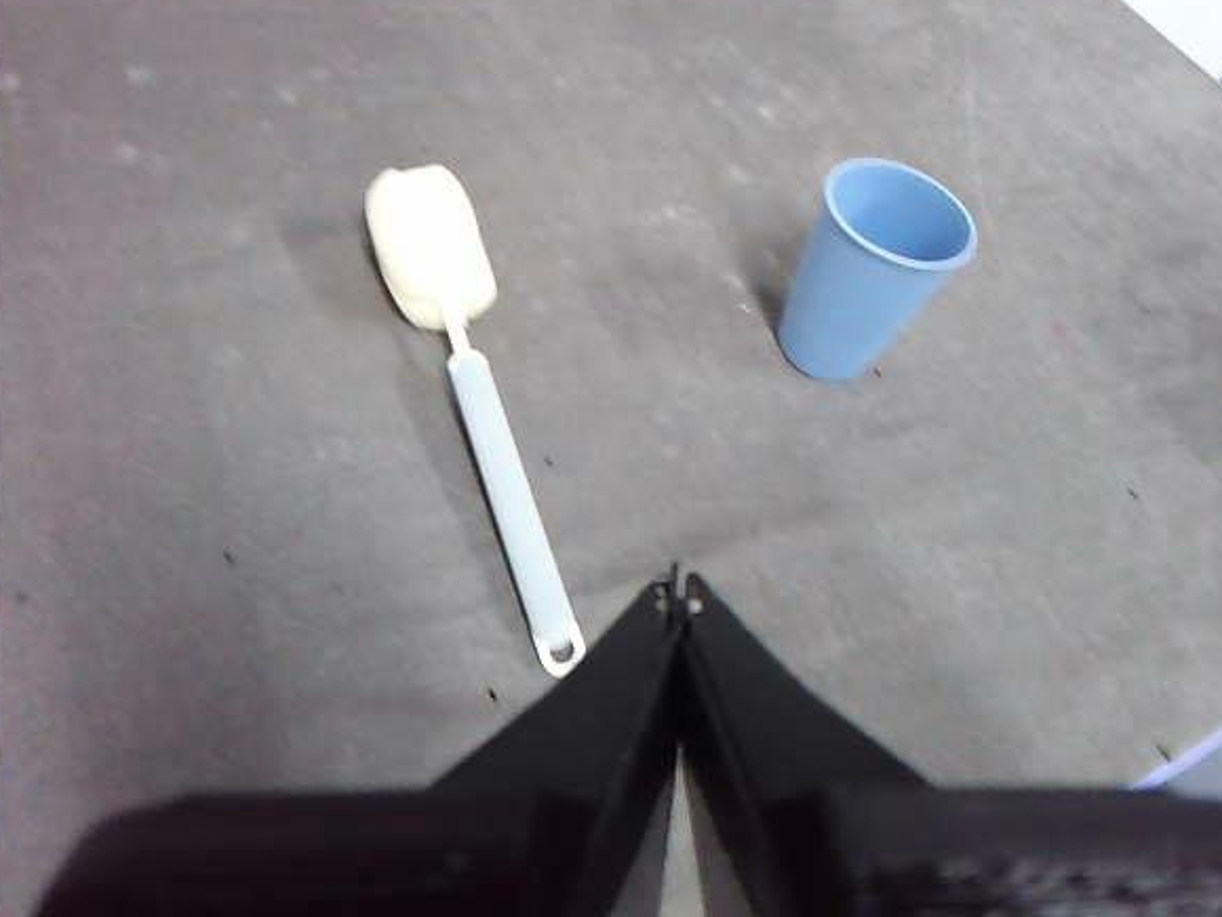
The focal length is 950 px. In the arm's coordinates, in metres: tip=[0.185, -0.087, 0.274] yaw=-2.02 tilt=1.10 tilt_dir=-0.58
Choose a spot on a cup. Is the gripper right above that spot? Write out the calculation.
Cup: at (894, 230)
Going straight down, the gripper lands: below the picture
Gap right in the picture ≈ 0.163 m
Gap up in the picture ≈ 0.354 m
Picture right, in the arm's axes = (cos(yaw), sin(yaw)) = (cos(-2.02), sin(-2.02)) = (-0.434, -0.901)
Picture up, in the arm's axes = (-sin(yaw), cos(yaw)) = (0.901, -0.434)
Move = gap right * picture right + gap up * picture up = 0.163 * (-0.434, -0.901) + 0.354 * (0.901, -0.434) = (0.248, -0.300) m
Target = tip + move = (0.185, -0.087) + (0.248, -0.300) = (0.433, -0.387) m
Length of the move = sqrt(0.248^2 + (-0.300)^2) = 0.389 m
Lined up (within 0.02 m)? 0.389 >= 0.02, so no
